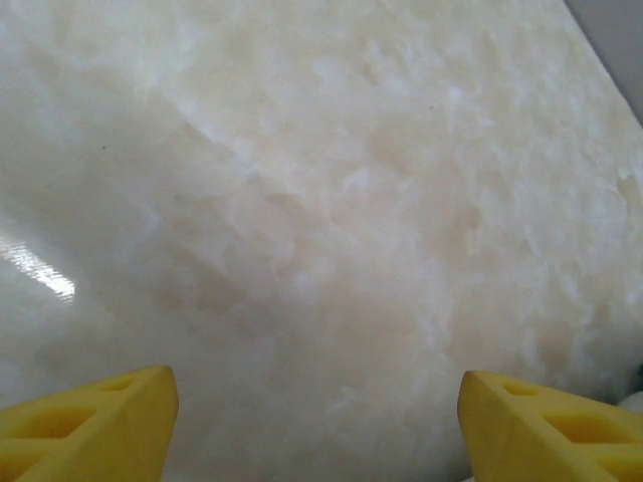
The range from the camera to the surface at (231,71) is 166 mm.
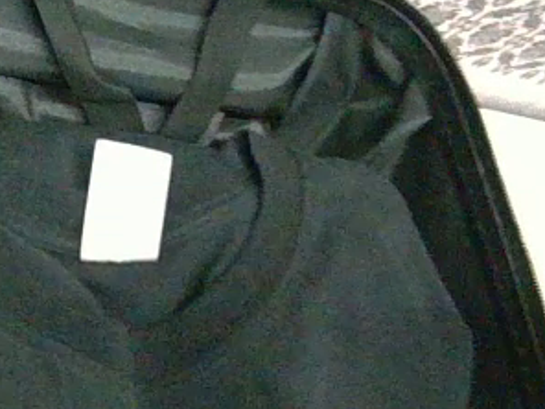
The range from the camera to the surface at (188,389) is 275 mm.
